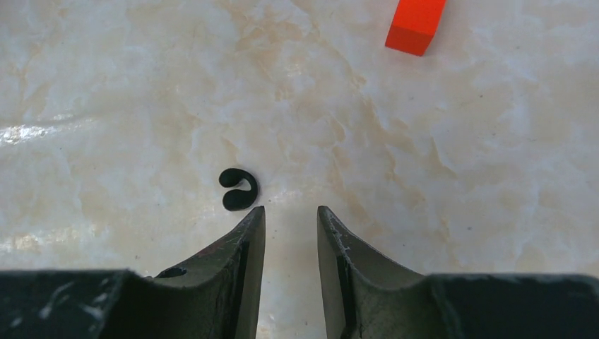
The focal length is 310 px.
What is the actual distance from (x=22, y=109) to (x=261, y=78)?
174 mm

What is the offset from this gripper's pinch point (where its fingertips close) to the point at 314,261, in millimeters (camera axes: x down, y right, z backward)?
(34, 13, -37)

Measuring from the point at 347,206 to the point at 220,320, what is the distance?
5.39 inches

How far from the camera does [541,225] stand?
0.579ft

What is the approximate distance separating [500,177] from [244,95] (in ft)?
0.546

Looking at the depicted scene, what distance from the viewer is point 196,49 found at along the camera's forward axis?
0.208m

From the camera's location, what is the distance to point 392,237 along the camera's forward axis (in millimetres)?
184

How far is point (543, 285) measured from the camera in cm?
3.3

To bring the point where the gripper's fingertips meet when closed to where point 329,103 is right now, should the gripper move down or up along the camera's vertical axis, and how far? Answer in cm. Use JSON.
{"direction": "up", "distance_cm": 6.4}

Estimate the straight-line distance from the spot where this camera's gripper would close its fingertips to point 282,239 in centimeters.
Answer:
4.6

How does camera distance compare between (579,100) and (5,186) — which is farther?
(5,186)

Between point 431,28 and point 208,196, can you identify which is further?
point 208,196

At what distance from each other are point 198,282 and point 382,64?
0.177 meters

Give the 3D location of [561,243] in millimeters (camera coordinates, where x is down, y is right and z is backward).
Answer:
(41, 152, -175)

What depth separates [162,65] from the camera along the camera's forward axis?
0.209m

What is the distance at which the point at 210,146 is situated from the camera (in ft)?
0.656

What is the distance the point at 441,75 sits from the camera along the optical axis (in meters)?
0.191

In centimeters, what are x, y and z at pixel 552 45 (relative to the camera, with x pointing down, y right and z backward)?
(-7.8, 15.6, -18.6)

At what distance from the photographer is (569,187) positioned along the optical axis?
17.7 cm

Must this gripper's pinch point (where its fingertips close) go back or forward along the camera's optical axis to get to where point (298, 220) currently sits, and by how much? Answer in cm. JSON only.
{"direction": "forward", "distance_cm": 4.1}

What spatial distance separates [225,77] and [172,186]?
8.0 centimetres

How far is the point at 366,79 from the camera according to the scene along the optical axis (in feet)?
0.639

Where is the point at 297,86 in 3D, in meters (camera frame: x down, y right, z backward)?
(-0.055, -0.001, -0.198)

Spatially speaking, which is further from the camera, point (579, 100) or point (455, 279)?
point (579, 100)

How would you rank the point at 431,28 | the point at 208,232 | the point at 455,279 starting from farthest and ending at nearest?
1. the point at 208,232
2. the point at 431,28
3. the point at 455,279

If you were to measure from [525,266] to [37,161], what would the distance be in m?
0.322

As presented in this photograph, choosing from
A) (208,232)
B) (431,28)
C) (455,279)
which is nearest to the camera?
(455,279)
